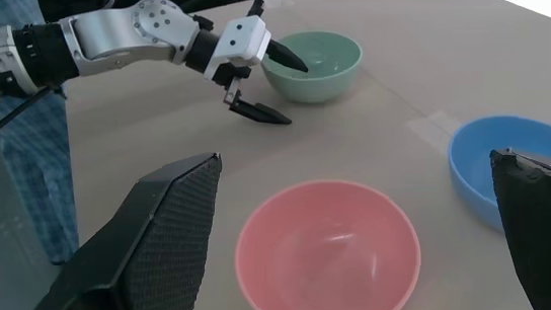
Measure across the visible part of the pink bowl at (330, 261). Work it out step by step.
Physical size ~ 12.4 cm
Opposite edges: (242, 232), (413, 289)
Size in the image = sqrt((413 - 242)**2 + (289 - 232)**2) = 180 px
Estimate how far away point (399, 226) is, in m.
0.31
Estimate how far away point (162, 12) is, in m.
0.42
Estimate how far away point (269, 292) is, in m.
0.29
